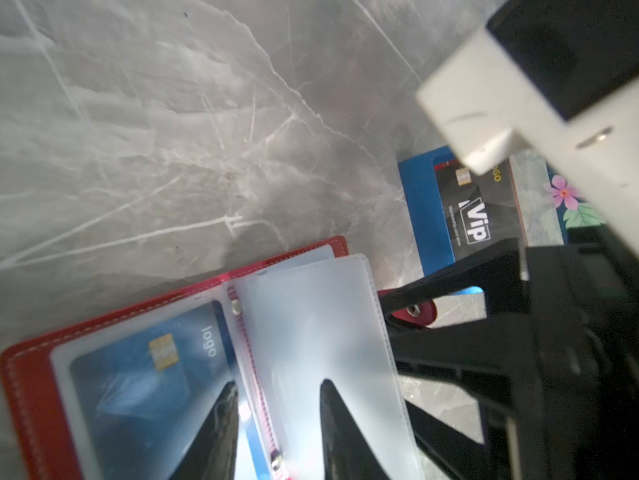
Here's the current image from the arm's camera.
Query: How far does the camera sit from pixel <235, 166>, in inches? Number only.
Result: 5.2
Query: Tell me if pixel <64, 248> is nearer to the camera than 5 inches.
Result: yes
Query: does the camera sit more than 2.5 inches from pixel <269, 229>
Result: yes
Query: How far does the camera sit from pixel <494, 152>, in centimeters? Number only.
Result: 7.7
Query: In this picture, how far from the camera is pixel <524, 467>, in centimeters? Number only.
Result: 7.2
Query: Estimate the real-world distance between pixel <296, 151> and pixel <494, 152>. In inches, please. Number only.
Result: 4.2
